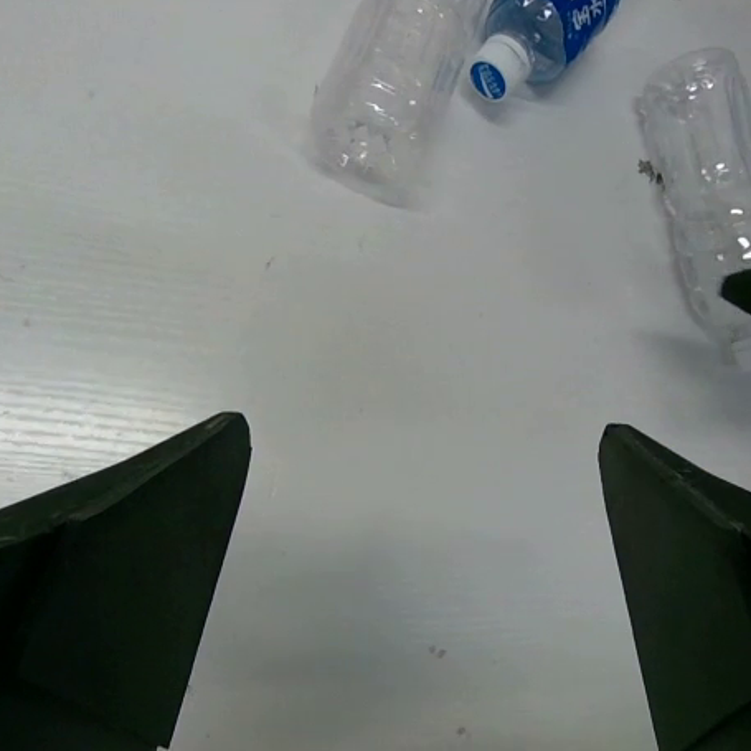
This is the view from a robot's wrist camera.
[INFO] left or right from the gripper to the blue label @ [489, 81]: Right.
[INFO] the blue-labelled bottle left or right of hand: Right.
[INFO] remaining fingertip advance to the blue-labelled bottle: 11.8 inches.
